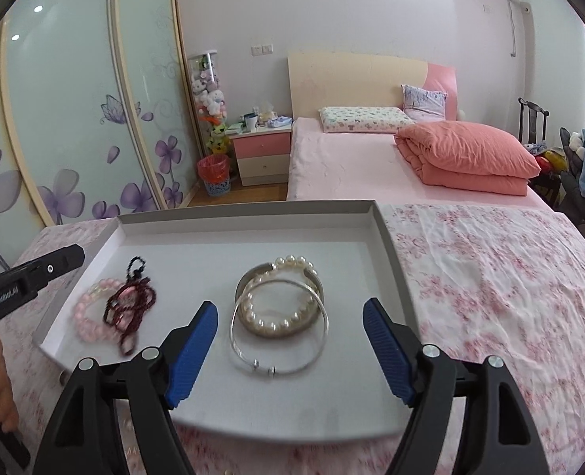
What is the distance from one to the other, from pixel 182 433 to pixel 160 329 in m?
0.093

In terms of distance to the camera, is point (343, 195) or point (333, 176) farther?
point (333, 176)

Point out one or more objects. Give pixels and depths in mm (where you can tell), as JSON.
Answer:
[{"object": "thin silver bangle", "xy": [279, 362]}, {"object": "pearl bracelet", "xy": [279, 322]}, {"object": "nightstand", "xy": [261, 152], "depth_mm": 1800}, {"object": "pink bead bracelet", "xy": [87, 319]}, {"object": "pink bed", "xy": [351, 168], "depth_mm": 1094}, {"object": "metal cuff", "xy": [250, 276], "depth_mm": 196}]

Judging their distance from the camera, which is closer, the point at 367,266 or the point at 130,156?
the point at 367,266

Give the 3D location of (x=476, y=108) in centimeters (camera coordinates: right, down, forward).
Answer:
(184.2, -129.7, 166.6)

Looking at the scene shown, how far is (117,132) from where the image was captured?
102.8 centimetres

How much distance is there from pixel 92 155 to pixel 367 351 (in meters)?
1.373

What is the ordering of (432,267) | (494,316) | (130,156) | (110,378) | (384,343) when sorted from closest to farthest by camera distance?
(110,378) < (384,343) < (494,316) < (432,267) < (130,156)

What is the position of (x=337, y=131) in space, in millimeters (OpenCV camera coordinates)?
(304, -709, 1515)

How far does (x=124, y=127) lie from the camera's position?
1086 millimetres

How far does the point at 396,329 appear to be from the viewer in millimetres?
84

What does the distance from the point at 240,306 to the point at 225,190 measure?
6.113ft

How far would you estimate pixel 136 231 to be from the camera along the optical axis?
27.8 centimetres

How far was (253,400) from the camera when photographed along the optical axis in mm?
131

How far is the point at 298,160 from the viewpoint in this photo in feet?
3.978

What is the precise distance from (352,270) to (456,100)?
2.340 metres

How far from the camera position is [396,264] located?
6.94 inches

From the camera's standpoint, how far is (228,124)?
1951mm
